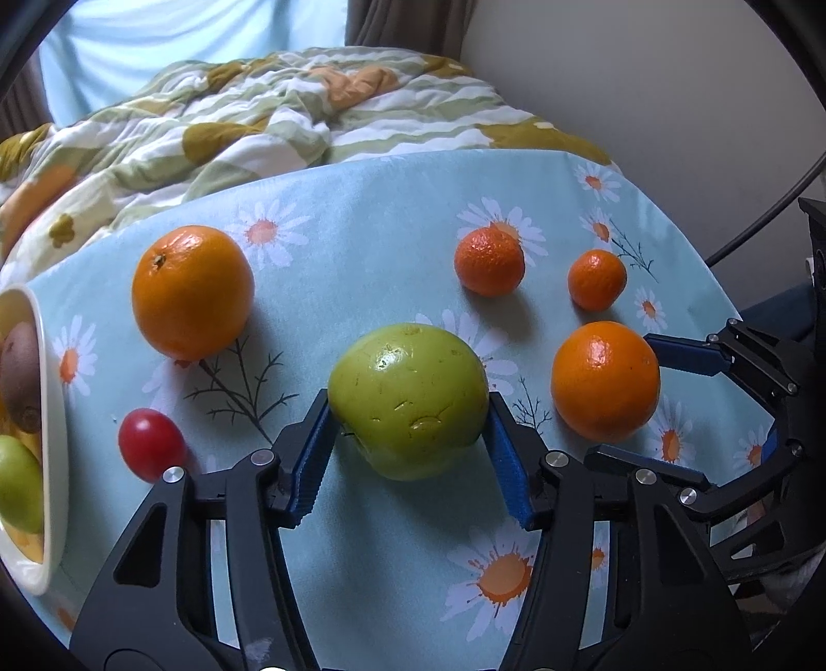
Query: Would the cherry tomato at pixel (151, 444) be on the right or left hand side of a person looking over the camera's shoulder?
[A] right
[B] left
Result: [B]
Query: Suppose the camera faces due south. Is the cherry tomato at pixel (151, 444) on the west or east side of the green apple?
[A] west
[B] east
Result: [B]
